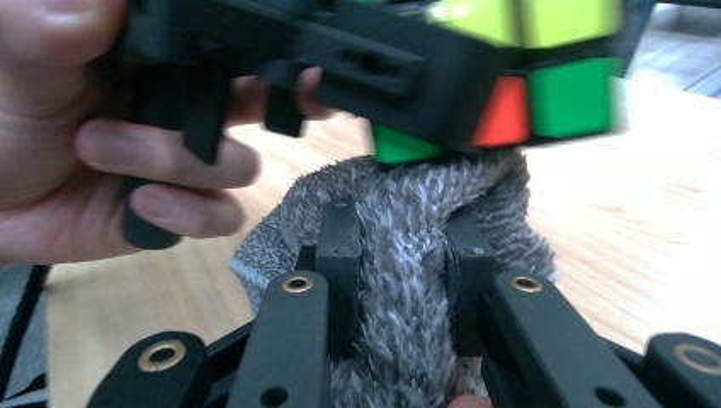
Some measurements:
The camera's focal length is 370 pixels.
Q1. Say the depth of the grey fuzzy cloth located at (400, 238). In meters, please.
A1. roughly 0.081 meters

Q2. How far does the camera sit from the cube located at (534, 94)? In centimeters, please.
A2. roughly 8.0 centimeters

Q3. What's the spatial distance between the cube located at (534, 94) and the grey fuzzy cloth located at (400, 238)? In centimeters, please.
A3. roughly 4.3 centimeters

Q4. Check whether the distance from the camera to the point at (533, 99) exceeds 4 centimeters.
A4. yes

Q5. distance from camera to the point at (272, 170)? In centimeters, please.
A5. roughly 33.9 centimeters

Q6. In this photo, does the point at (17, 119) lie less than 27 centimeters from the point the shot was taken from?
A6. yes

